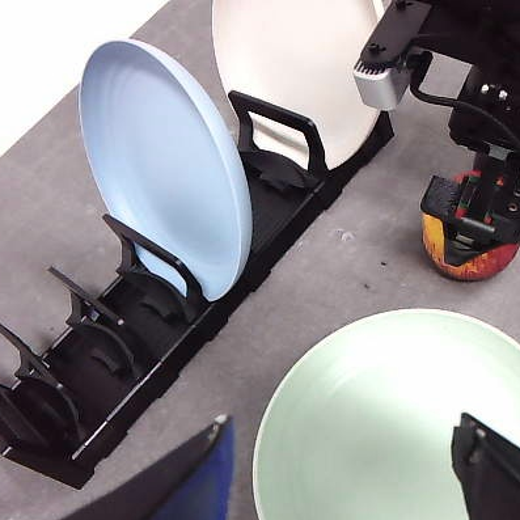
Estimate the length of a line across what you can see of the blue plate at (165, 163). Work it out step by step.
Physical size ≈ 19.5 cm
Opposite edges: (111, 42), (223, 293)
Size in the image = √((223 - 111)² + (293 - 42)²) = 275 px
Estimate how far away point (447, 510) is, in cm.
37.0
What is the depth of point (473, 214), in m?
0.360
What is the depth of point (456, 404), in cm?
40.4
